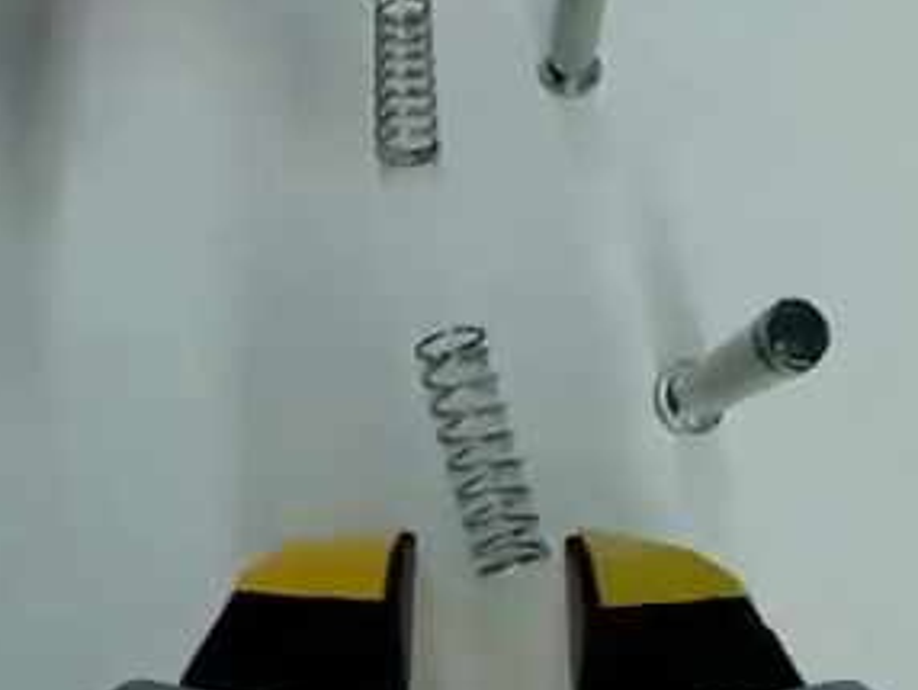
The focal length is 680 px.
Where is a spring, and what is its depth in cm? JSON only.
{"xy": [483, 450], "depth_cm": 14.3}
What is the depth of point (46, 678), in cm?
11.8
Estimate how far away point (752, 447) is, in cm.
14.3
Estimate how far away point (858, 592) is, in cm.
12.7
